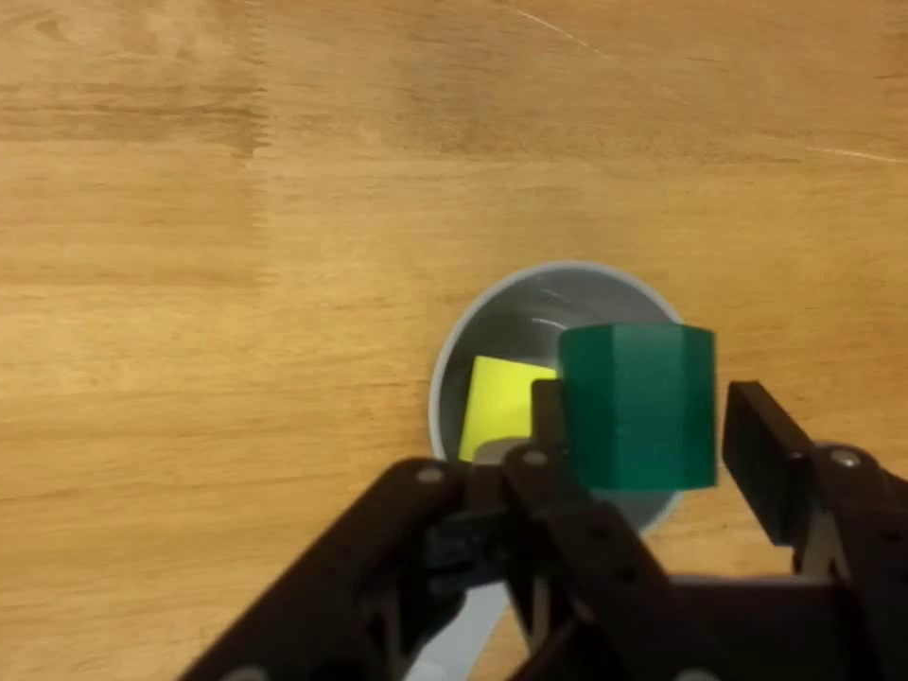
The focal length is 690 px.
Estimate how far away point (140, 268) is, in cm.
23.0
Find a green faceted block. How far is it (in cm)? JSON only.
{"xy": [637, 367], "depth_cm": 15.6}
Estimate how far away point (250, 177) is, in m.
0.240
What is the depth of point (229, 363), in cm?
23.5
